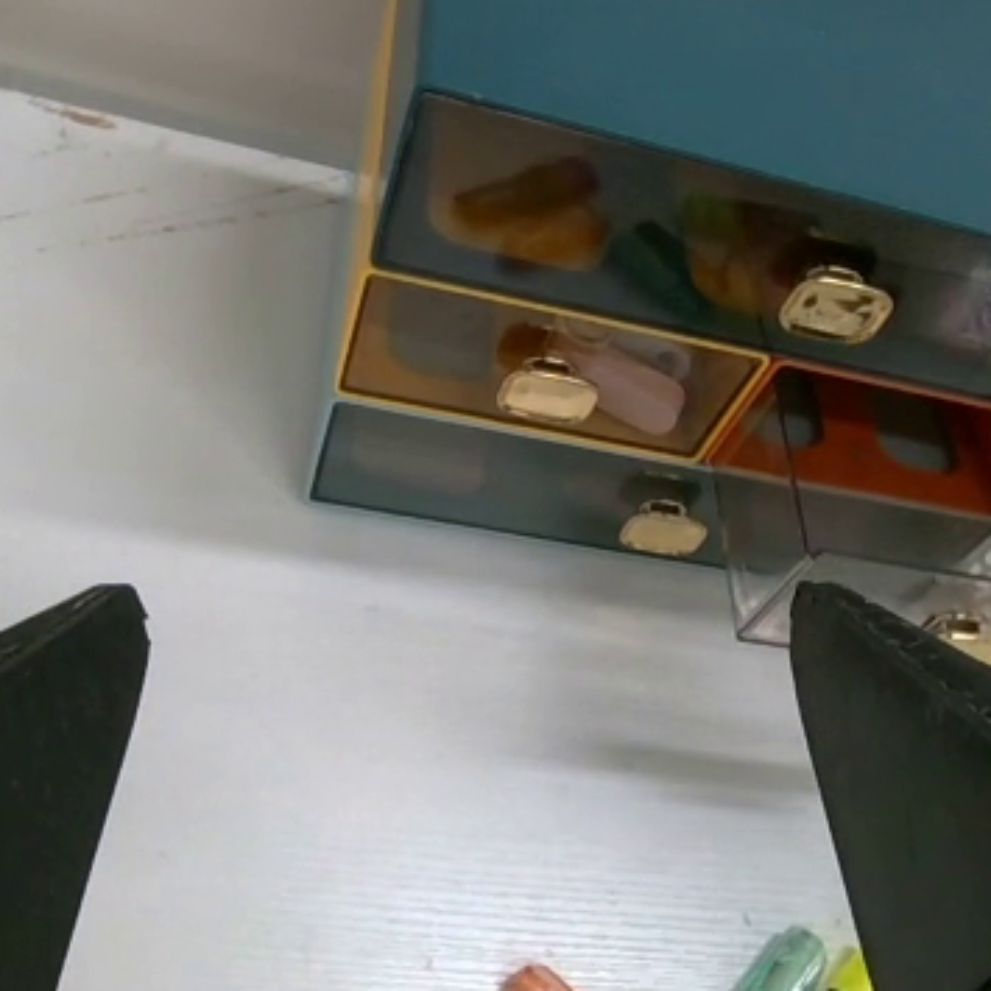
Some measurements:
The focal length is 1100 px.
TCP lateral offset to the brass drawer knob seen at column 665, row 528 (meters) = right: 0.08
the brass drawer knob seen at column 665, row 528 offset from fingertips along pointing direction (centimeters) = 22
